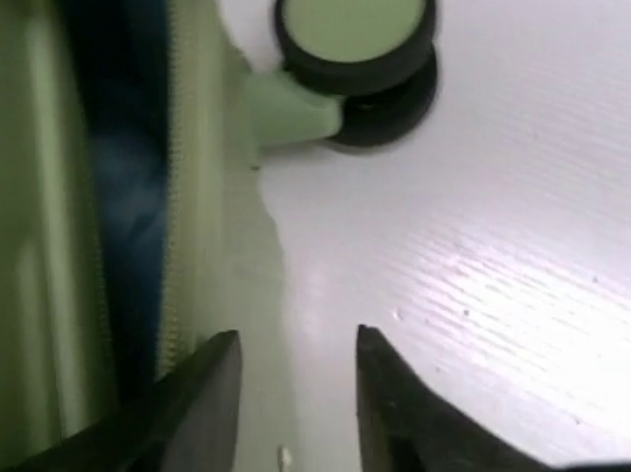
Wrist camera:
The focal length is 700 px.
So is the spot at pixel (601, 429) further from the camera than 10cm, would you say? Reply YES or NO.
YES
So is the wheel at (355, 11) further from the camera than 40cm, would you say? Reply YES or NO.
NO
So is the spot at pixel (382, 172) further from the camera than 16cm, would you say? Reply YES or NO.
YES
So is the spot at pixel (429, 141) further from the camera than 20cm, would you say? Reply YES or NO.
YES
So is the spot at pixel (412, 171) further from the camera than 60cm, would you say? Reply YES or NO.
NO
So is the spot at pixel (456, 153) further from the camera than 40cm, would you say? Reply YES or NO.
NO
